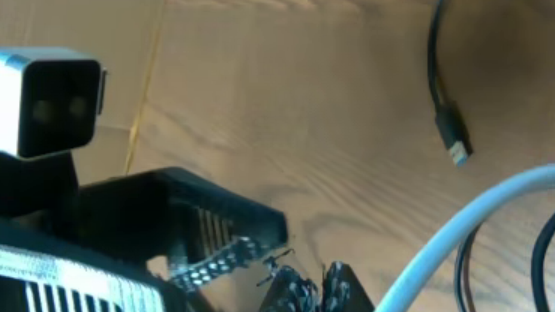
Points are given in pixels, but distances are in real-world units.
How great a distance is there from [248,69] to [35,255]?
0.50 metres

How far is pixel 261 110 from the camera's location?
587 millimetres

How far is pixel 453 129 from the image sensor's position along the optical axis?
0.35 metres

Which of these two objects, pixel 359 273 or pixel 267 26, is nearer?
pixel 359 273

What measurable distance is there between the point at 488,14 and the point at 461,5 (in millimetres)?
26

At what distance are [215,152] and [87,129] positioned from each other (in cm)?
46.4

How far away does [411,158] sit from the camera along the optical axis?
0.38 metres

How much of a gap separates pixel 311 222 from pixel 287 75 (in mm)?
172

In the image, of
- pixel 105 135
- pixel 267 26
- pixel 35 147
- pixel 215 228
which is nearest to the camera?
pixel 35 147

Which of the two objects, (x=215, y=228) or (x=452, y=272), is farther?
(x=452, y=272)

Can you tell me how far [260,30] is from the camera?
61.4 cm

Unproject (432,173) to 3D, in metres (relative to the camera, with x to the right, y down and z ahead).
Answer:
(0.117, 0.013, 0.362)

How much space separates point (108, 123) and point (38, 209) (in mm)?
784

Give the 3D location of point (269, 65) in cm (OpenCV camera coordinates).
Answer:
(-0.9, -11.0, 58.5)

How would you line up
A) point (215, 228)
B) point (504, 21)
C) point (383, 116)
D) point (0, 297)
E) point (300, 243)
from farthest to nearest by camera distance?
1. point (300, 243)
2. point (383, 116)
3. point (504, 21)
4. point (215, 228)
5. point (0, 297)

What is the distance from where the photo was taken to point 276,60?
1.878 feet

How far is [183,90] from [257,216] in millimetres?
615

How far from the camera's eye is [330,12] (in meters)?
0.49

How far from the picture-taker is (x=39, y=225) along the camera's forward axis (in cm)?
20.7

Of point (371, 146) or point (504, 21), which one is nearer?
point (504, 21)

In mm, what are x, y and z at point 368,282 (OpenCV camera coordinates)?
(76, 105, 407)

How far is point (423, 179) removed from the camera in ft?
1.21

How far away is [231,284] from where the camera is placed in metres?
0.60
